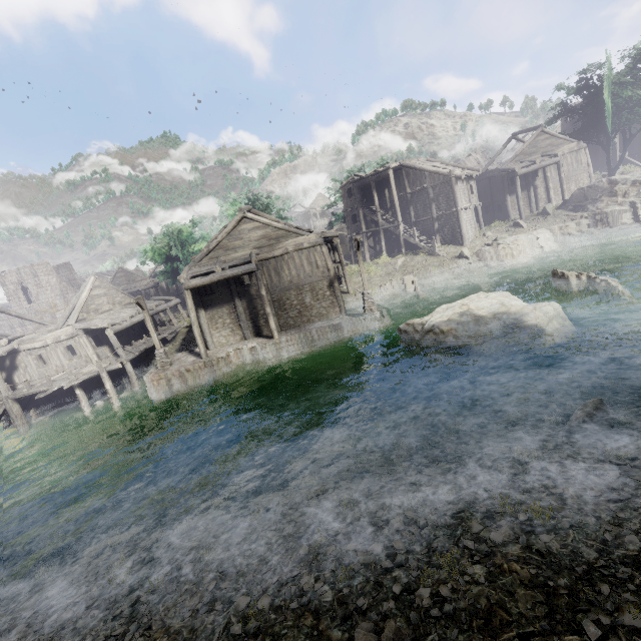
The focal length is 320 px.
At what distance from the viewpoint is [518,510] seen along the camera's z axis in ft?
18.4

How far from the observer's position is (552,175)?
1353 inches

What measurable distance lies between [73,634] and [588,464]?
10111mm

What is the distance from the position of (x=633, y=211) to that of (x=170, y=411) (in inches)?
1492

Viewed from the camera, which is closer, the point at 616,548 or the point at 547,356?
the point at 616,548

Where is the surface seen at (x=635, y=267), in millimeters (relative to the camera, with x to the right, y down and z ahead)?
(17767, -2966, 18078)

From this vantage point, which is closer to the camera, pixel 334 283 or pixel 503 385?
pixel 503 385

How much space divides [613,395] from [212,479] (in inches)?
460

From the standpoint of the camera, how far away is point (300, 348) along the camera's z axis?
21.2m

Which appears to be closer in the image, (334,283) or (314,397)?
(314,397)

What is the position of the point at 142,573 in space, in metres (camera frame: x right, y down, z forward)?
(-3.84, 5.46, 6.92)

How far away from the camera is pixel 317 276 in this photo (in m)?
22.9

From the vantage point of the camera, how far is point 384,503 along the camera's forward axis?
6.84 metres

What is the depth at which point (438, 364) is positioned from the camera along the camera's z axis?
13.6 m

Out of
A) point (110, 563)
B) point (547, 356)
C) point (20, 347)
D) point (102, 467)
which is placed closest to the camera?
point (110, 563)

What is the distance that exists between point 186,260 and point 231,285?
937 inches

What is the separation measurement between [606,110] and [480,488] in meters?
48.0

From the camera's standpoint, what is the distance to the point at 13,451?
18.5 meters

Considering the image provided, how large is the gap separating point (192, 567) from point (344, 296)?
23.7 m

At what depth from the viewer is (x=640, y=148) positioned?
41.1 m

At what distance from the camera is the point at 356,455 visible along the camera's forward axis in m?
9.16

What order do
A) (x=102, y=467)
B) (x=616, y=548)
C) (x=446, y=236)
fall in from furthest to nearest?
(x=446, y=236), (x=102, y=467), (x=616, y=548)

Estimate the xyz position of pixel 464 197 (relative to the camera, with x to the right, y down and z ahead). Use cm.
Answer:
(1372, -1171, 3059)
